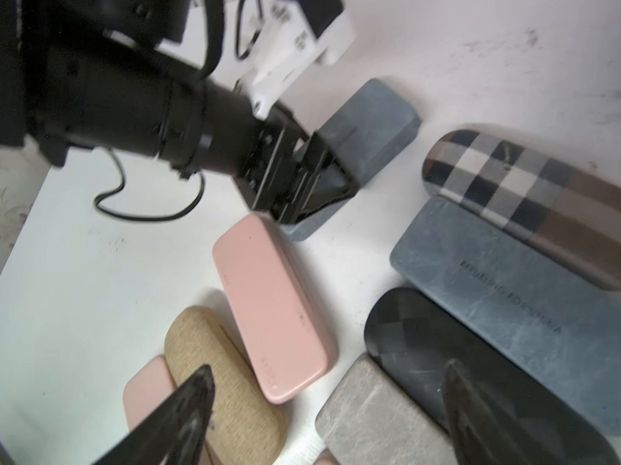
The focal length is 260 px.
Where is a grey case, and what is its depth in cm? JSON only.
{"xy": [603, 357], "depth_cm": 15.5}
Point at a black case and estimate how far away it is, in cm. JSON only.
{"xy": [414, 336], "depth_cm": 18.7}
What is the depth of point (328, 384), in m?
0.23
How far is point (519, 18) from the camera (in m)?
0.26
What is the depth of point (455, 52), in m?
0.27
